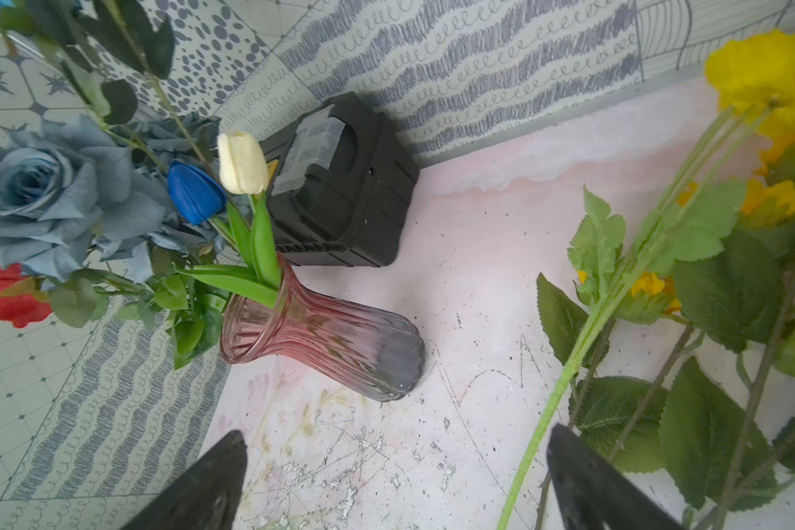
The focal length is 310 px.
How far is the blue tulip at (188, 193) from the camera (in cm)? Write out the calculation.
Real size: about 3.3 cm
Opposite edges: (176, 207), (207, 174)
Apparent size = sqrt((207 - 176)^2 + (207 - 174)^2) = 45 px
Depth = focal length * real size / apparent size = 310 * 3.3 / 45 = 22.7 cm
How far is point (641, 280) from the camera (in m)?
0.225
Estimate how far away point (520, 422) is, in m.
0.298
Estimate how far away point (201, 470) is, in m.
0.076
